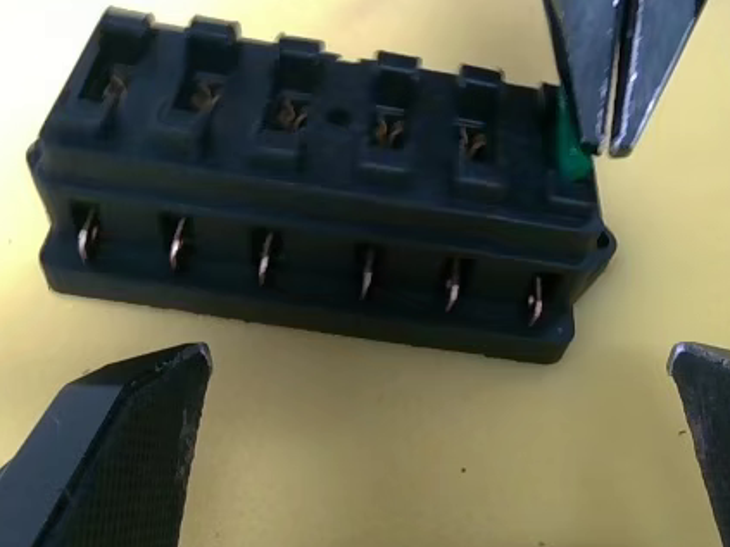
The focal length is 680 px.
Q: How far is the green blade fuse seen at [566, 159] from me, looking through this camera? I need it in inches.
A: 4.4 inches.
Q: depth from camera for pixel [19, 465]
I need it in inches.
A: 2.5 inches.
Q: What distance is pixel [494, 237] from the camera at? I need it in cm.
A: 11.1 centimeters.
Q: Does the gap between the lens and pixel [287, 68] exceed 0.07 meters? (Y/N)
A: Y.
